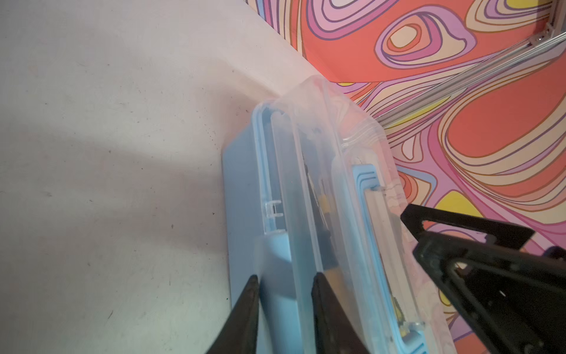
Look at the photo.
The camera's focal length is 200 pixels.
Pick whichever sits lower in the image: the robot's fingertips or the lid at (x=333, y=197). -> the robot's fingertips
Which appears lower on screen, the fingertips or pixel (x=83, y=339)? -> pixel (x=83, y=339)
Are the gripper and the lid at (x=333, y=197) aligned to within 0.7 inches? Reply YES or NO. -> NO
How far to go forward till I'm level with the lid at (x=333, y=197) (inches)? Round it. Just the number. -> 2
